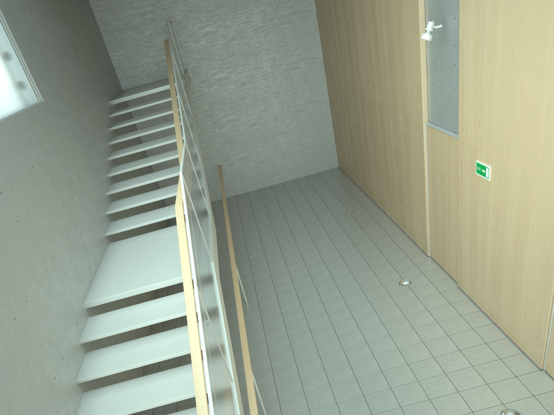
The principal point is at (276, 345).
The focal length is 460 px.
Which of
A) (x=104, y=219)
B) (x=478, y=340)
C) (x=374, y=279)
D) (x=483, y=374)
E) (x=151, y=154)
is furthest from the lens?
(x=151, y=154)

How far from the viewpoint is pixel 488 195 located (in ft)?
16.7

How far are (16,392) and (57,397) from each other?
582 mm

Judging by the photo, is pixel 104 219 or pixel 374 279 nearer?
pixel 104 219

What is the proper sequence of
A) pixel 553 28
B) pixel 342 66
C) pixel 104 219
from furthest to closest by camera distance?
pixel 342 66, pixel 104 219, pixel 553 28

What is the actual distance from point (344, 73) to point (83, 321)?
7654 mm

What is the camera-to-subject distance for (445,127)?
5.82 meters

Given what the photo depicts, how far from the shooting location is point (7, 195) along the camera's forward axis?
4.21 metres

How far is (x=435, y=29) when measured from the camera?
5.40 metres

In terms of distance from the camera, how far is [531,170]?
4219mm

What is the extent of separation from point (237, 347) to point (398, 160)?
4.14 meters

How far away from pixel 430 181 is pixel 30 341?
220 inches

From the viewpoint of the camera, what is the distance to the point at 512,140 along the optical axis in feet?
14.4

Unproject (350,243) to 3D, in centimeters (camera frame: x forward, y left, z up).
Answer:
(845, -136, 186)

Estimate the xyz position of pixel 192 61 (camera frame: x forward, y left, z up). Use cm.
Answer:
(1047, 192, 645)

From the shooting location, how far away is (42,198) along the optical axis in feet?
16.1

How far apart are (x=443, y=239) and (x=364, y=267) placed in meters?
1.37

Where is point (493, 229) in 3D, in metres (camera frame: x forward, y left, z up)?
(5.18, -2.44, 1.30)

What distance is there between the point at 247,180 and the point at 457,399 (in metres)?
9.14

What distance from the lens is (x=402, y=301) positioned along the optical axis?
6.60 meters

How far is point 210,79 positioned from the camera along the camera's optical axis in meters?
10.7

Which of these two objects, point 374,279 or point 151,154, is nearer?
point 374,279

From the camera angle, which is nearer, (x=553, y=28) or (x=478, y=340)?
(x=553, y=28)
